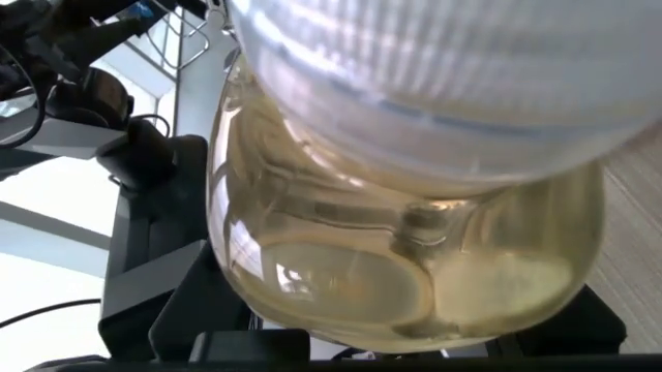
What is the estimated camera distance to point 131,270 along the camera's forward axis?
41.4 cm

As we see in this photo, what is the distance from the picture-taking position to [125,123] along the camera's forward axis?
1.378 feet

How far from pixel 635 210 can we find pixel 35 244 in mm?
2173

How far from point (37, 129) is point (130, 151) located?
0.097 meters

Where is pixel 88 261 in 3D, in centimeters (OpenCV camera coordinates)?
(-130.0, 40.7, 179.6)

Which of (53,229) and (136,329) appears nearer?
(136,329)

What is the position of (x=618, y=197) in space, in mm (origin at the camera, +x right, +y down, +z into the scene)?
(254, 10, 296)

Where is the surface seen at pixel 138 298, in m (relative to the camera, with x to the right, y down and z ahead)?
(-0.223, 0.130, 0.388)

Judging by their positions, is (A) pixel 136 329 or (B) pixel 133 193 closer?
(A) pixel 136 329

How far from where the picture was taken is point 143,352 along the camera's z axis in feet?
1.275

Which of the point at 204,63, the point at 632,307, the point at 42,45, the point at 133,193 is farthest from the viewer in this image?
the point at 204,63

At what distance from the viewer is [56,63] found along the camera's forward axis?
0.335 meters

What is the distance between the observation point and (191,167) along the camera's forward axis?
470 millimetres

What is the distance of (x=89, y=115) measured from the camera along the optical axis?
38.5cm

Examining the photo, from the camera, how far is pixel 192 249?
1.275ft

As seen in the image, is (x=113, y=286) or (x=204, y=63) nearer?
(x=113, y=286)

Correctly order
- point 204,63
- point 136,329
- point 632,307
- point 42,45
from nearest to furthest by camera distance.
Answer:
1. point 632,307
2. point 42,45
3. point 136,329
4. point 204,63

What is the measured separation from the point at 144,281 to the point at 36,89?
0.234 m

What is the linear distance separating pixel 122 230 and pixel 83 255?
1685 mm

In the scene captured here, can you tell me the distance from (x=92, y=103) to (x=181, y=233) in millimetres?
180

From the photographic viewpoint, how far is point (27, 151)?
38.7cm

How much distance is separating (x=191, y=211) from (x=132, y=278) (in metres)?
0.105

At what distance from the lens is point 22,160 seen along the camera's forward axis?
39.1 cm
